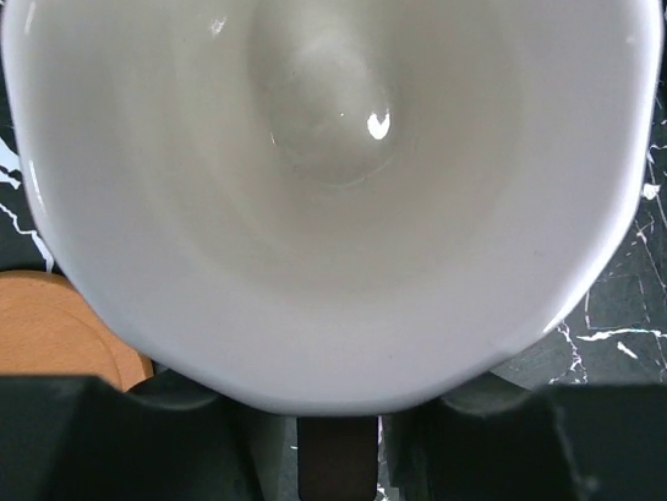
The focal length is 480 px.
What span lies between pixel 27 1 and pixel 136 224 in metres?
0.032

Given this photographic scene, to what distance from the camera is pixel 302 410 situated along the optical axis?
0.225 ft

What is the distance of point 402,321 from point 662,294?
0.161m

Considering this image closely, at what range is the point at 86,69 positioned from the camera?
69 mm

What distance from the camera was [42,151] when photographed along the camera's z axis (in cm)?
6.4

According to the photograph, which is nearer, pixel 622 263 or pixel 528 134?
pixel 528 134

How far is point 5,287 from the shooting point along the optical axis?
0.179 m

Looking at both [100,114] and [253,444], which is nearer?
[100,114]

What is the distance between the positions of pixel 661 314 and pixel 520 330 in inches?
6.18

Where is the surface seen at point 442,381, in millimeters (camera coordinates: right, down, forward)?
(16, 19, 69)

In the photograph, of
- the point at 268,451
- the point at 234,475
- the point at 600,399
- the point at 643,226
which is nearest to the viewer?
the point at 600,399

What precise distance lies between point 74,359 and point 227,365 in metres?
0.149

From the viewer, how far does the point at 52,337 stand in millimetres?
186

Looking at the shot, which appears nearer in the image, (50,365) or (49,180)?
(49,180)

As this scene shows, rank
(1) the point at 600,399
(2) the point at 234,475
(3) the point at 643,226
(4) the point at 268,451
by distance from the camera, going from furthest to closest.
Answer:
(3) the point at 643,226 > (4) the point at 268,451 > (2) the point at 234,475 > (1) the point at 600,399

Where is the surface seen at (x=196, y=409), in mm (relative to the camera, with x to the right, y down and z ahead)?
(-18, 21, 63)

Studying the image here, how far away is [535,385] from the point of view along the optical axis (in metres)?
0.196

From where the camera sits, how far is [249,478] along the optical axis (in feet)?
0.318

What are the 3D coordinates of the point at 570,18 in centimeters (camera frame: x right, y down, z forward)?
(3.5, -3.4, 6.8)

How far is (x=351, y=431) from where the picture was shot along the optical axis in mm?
81

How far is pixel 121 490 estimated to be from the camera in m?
0.050

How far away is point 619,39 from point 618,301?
0.148 meters
